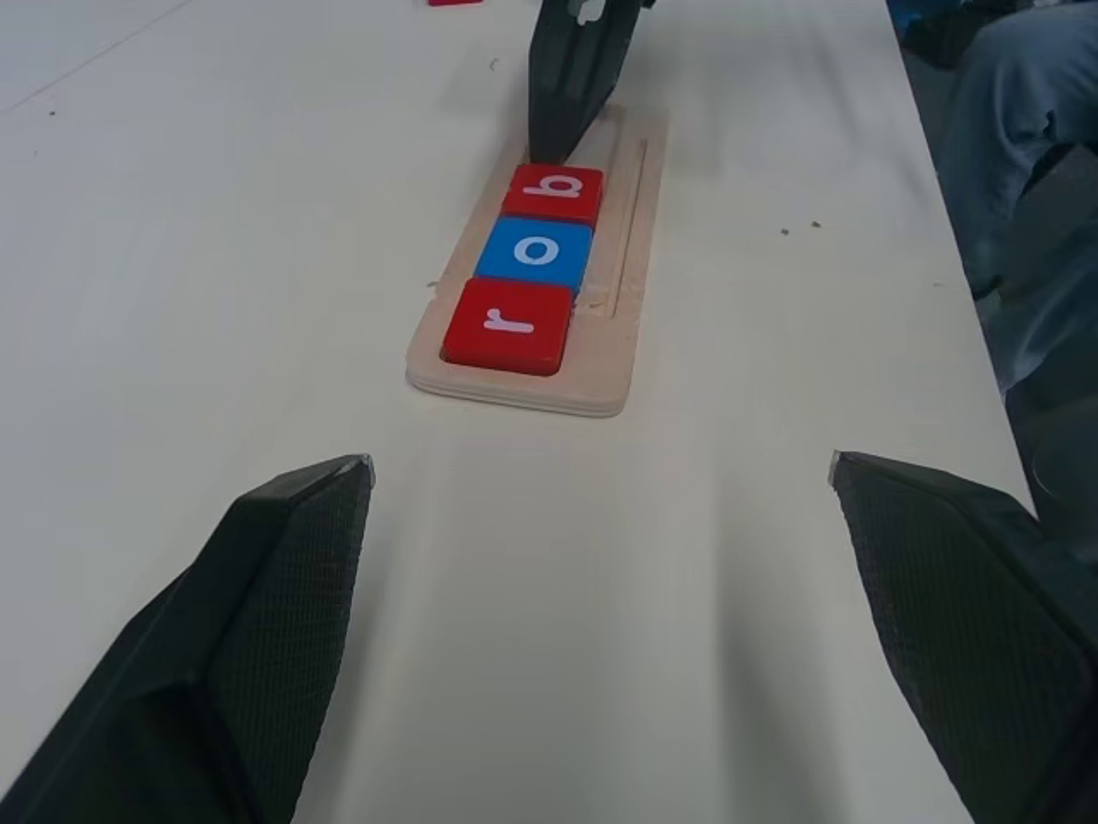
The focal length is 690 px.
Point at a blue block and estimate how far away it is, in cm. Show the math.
Position in the image: (527, 249)
Edge pixels: (488, 242), (585, 261)
Apparent size = sqrt((585 - 488)^2 + (261 - 242)^2) = 99 px
Physical size: about 3.5 cm
Distance = focal length * physical size / apparent size = 690 * 3.5 / 99 = 24.4 cm
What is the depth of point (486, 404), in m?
0.207
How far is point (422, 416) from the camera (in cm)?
20.5
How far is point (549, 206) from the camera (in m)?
0.254
